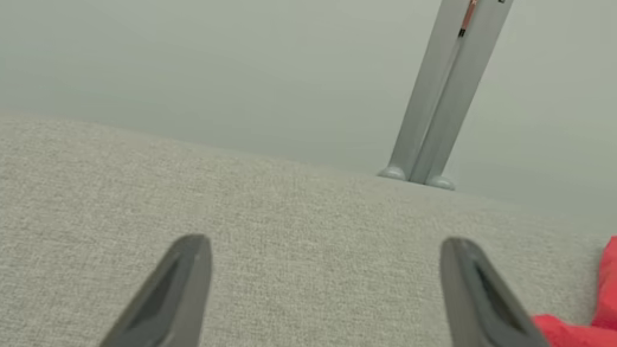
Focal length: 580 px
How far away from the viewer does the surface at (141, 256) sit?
around 28.2 cm
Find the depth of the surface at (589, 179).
around 76.8 cm
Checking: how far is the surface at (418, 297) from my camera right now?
around 29.9 cm
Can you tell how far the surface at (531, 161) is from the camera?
around 75.5 cm
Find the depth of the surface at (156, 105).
around 71.0 cm
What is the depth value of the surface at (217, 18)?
around 66.3 cm
